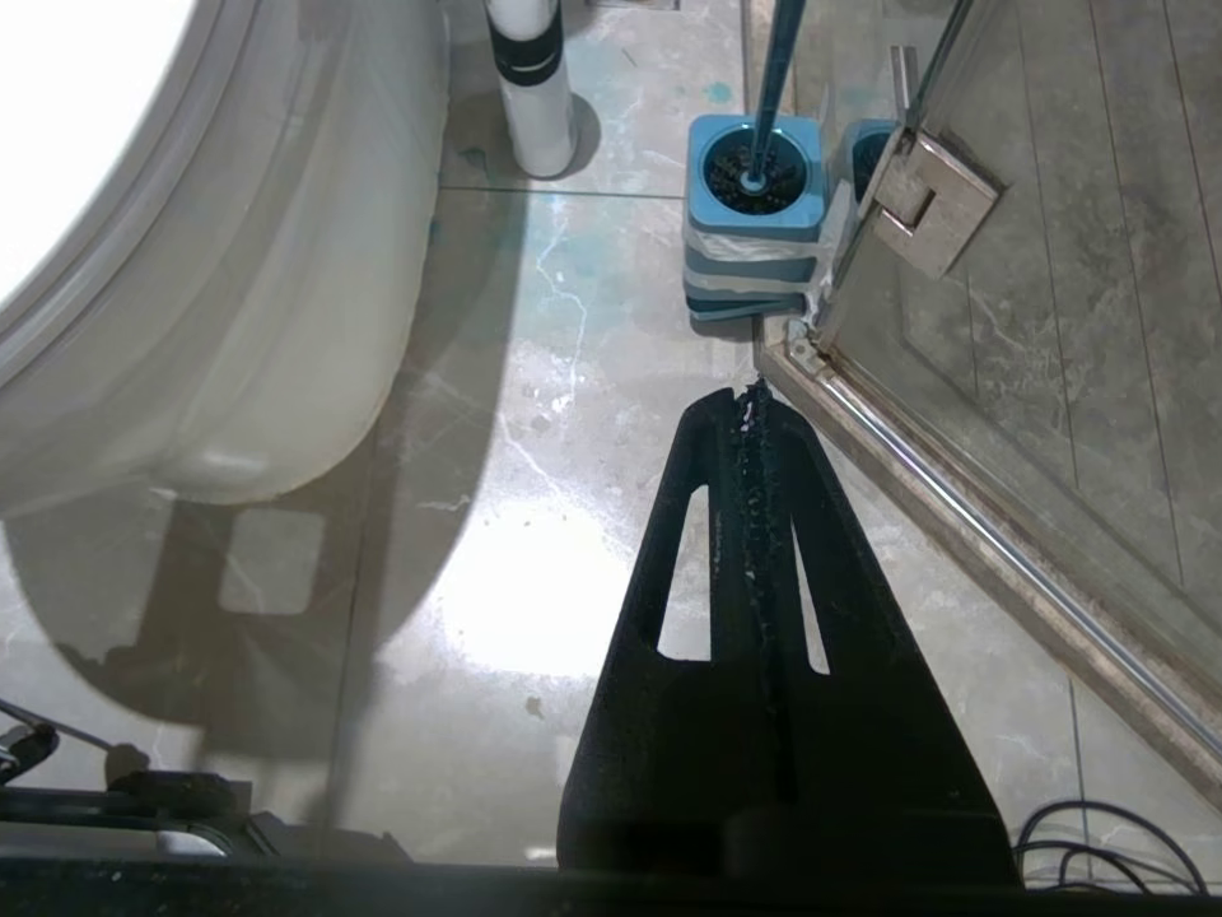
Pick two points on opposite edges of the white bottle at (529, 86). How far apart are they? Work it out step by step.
Actual size ≈ 5.5 cm
Opposite edges: (502, 90), (568, 81)
Size in the image = √((568 − 502)² + (90 − 81)²) = 67 px
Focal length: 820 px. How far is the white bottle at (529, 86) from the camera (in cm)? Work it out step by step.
Distance from the camera = focal length × actual size / size in the image = 820 × 5.5 / 67 = 67.3 cm
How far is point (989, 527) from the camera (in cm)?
62.4
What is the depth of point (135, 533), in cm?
67.9
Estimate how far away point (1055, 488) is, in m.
0.563
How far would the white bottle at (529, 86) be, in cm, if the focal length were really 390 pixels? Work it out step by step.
Distance from the camera = focal length × actual size / size in the image = 390 × 5.5 / 67 = 32.0 cm
